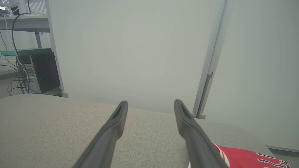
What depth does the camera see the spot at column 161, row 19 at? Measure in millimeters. 600 millimeters.
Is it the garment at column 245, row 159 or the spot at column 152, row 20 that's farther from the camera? The spot at column 152, row 20 is farther.
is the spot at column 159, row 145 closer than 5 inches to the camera no
